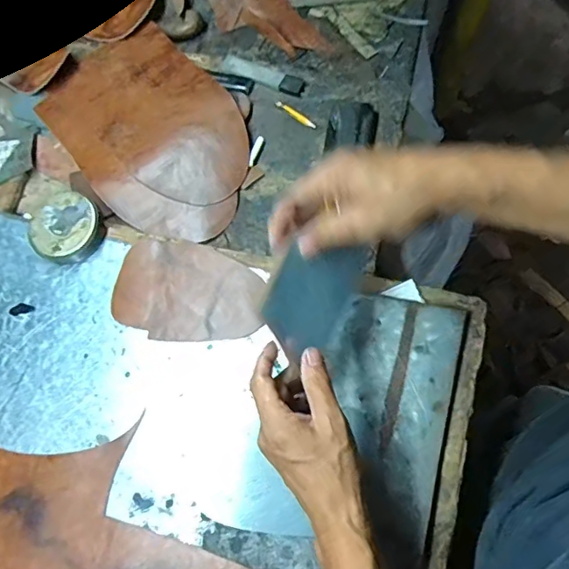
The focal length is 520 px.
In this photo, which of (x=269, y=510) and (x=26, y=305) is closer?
(x=269, y=510)

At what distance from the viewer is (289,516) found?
45.2 centimetres

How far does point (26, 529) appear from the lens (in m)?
0.470

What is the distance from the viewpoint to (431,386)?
0.460 m

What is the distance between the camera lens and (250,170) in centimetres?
59.5

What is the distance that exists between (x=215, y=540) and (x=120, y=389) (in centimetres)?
16.7

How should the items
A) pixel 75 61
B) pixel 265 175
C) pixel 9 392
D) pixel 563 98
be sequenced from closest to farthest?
pixel 9 392 < pixel 265 175 < pixel 75 61 < pixel 563 98

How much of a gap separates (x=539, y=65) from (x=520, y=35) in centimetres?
10.9

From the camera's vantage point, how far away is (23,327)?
54.1cm

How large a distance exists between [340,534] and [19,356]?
37.1cm

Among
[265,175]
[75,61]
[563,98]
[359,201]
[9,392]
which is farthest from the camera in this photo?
[563,98]

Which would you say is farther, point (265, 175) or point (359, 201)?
point (265, 175)

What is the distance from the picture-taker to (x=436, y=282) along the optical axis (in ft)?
4.710

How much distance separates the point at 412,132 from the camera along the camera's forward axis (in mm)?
1105

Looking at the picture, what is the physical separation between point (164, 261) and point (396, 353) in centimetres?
25.3

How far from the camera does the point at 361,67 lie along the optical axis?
0.648m

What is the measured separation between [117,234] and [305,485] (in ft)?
1.124

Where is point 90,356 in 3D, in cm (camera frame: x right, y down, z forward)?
(-19.6, 7.3, 52.0)

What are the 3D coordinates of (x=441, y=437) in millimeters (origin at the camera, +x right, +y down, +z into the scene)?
(136, 133, 447)

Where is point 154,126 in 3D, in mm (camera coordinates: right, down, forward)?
(-154, -188, 611)

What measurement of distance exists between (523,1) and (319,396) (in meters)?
1.731

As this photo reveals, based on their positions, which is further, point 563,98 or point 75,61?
point 563,98

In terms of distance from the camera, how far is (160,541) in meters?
0.455
